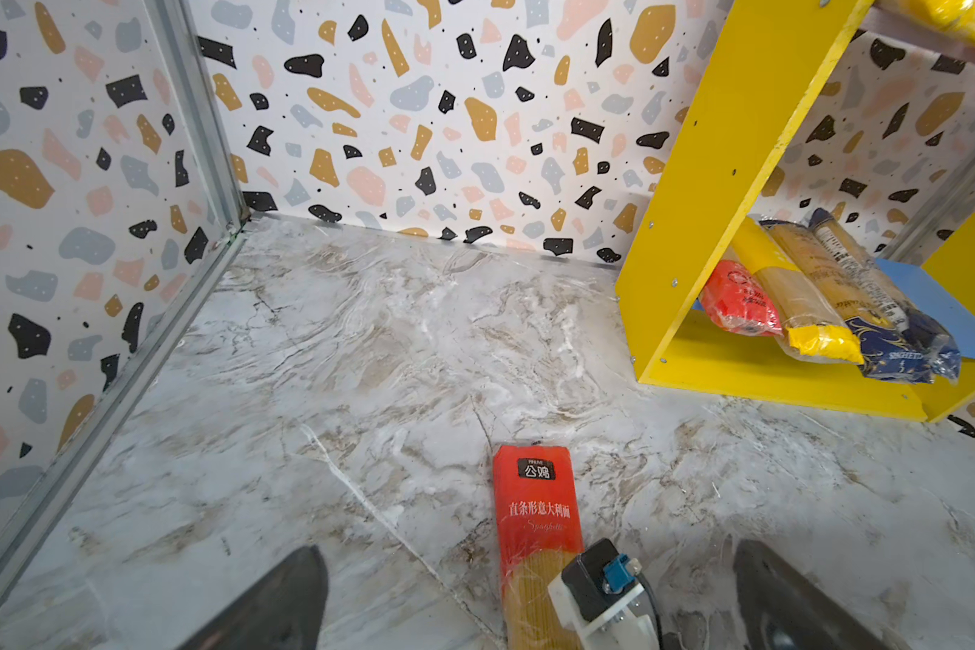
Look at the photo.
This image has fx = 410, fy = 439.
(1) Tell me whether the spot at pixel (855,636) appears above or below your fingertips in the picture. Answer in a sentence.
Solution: The spot at pixel (855,636) appears below the fingertips in the picture.
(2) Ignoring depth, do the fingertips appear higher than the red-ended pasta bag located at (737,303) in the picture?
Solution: No.
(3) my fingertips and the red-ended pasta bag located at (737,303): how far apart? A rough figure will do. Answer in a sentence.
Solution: Measured at the fingertips, my distance to the red-ended pasta bag located at (737,303) is 16 inches.
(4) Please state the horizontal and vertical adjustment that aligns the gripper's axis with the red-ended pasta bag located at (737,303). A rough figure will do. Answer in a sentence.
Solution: The gripper should go 8 inches to the right and 3 inches down.
